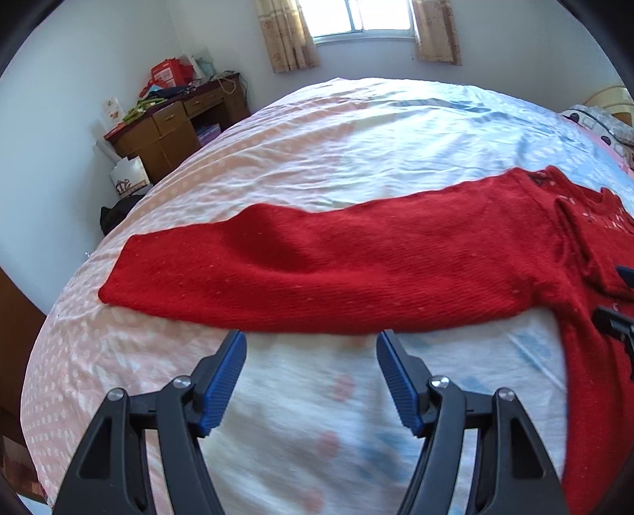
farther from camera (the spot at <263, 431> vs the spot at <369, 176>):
the spot at <369, 176>
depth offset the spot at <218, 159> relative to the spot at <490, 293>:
219 mm
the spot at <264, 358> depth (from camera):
123 mm
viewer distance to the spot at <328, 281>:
145 mm
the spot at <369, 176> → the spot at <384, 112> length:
272 mm
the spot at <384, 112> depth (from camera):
415 mm
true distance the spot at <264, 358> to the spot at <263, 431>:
41 mm
